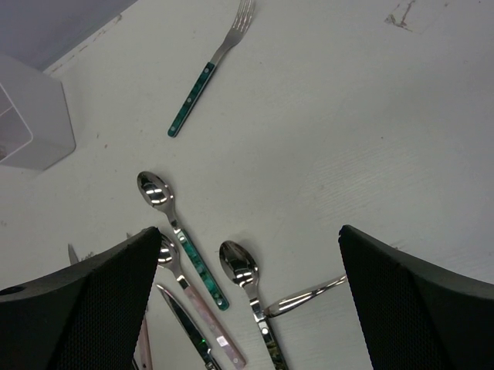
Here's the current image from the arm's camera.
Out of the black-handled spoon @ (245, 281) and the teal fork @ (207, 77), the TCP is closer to the black-handled spoon.
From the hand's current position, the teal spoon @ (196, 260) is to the left.
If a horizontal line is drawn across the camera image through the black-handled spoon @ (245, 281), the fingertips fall above it.
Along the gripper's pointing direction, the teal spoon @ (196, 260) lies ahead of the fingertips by 3.7 inches.
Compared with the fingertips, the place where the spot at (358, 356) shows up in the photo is lower.
